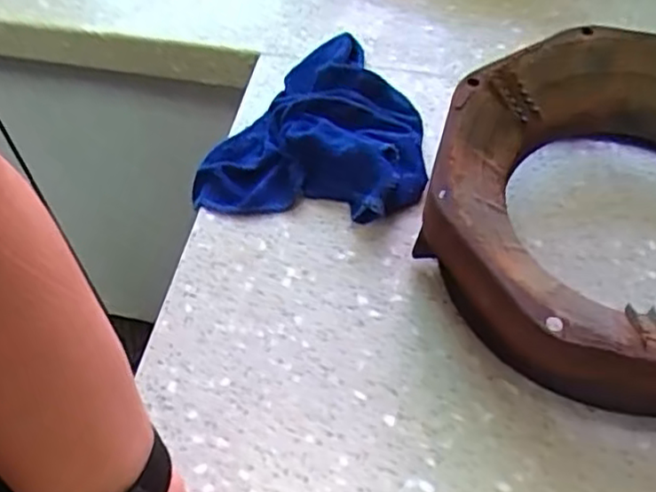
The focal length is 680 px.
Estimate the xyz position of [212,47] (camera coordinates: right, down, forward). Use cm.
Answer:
(-9.6, -16.5, 56.6)

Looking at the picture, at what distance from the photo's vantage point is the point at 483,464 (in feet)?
1.260

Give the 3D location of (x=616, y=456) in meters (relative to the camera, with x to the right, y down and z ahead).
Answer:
(0.159, 0.116, 0.384)

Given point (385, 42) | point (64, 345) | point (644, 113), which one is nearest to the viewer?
point (64, 345)

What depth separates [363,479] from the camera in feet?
1.247

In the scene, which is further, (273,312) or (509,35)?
(509,35)

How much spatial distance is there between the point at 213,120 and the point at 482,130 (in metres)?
0.307

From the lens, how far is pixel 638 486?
0.377 metres

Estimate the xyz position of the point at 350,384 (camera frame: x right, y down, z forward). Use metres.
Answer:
(0.013, 0.082, 0.407)

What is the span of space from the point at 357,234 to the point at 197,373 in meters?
0.140

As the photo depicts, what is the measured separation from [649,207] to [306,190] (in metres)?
0.231

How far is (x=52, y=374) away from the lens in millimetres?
253

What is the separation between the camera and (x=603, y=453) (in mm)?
386

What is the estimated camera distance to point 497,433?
0.393 metres

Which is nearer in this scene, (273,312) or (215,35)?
(273,312)

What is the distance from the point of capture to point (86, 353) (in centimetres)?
26.4

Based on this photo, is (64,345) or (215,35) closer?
(64,345)

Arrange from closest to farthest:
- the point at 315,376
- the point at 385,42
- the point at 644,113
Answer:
the point at 315,376
the point at 644,113
the point at 385,42

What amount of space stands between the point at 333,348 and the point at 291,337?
0.027 metres

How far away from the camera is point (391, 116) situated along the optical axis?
0.488 m

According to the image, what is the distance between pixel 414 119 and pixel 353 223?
0.093 meters

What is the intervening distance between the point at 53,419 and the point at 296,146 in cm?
26.7

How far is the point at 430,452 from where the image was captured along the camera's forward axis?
386 millimetres
